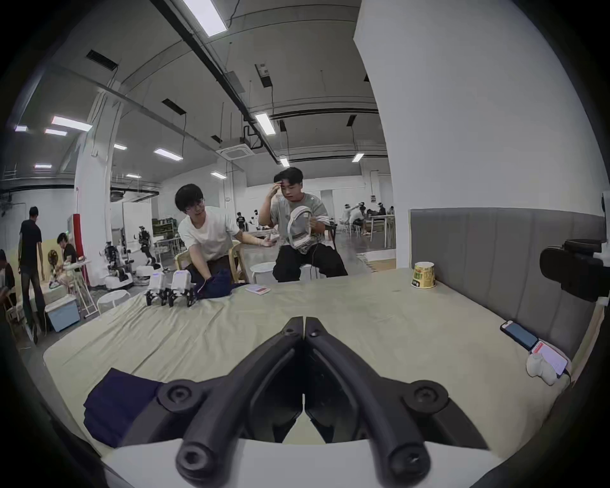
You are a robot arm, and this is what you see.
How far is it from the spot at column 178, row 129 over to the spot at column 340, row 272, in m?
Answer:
6.367
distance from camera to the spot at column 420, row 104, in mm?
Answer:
712
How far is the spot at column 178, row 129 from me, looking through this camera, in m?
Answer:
4.024
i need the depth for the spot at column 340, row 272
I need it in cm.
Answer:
125.3
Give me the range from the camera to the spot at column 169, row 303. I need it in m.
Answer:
0.773
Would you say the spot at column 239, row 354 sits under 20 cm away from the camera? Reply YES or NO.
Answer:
NO
